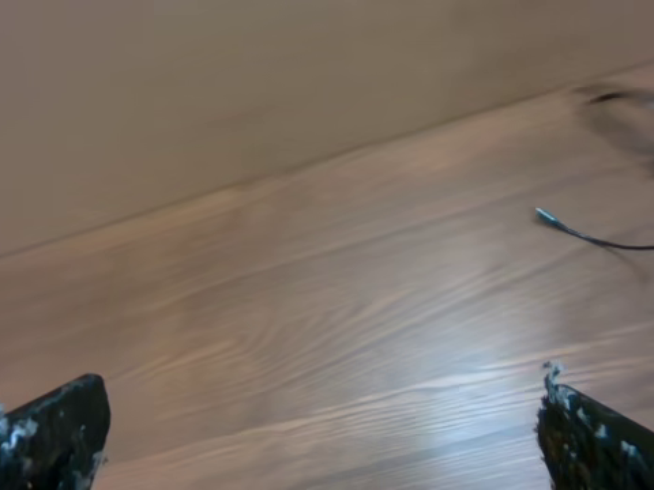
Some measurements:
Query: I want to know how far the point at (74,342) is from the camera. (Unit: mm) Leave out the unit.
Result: 656
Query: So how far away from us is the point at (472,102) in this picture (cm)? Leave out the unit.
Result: 68.8
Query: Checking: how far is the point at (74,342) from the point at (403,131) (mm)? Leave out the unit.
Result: 599
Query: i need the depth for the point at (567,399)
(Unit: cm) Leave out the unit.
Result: 8.5
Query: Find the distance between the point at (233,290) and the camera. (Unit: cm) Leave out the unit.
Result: 64.4
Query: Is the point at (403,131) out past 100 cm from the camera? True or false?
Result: false
